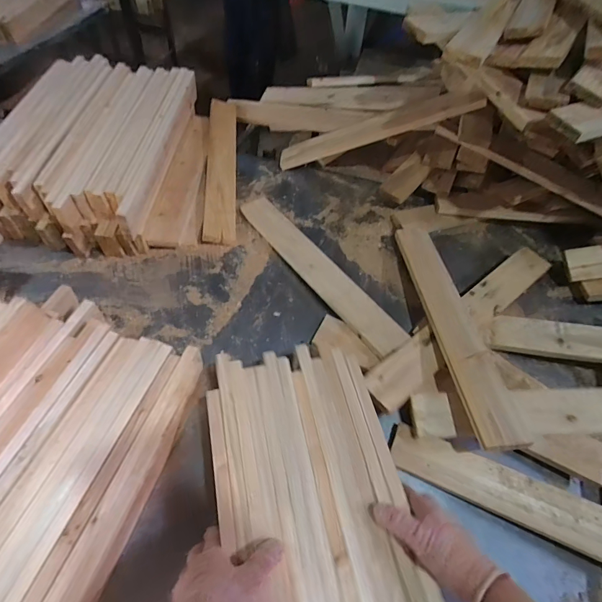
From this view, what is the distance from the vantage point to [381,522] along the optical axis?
1.620ft

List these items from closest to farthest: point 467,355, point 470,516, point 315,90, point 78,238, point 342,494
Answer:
point 342,494
point 470,516
point 467,355
point 78,238
point 315,90

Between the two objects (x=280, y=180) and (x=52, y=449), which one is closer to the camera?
(x=52, y=449)

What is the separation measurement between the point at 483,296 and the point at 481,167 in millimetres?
389

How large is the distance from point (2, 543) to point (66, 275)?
0.50 metres

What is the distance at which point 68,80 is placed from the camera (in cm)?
96.7

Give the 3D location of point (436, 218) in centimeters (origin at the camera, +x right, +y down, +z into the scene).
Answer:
(33.6, -20.4, 94.4)

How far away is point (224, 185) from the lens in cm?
94.0

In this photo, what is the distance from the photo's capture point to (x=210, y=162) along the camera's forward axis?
0.97 m

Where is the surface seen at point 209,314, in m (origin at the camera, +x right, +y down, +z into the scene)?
(-0.180, 0.028, 0.751)

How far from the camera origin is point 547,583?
21.22 inches

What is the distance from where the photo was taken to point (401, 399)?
0.64m

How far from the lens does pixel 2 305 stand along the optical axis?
22.38 inches

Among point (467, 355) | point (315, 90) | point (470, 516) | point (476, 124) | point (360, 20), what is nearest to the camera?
point (470, 516)

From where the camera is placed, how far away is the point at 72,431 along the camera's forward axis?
21.16 inches

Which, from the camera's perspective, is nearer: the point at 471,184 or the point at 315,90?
the point at 471,184

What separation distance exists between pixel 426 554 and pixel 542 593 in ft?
0.75

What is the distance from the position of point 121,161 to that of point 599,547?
1.06 meters

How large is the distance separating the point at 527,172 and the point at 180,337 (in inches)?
34.88

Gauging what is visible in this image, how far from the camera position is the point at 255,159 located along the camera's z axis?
3.600ft

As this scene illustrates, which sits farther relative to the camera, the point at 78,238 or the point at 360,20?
the point at 360,20

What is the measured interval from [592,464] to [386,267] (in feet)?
1.68

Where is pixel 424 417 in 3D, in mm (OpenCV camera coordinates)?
(204, 192, 626)
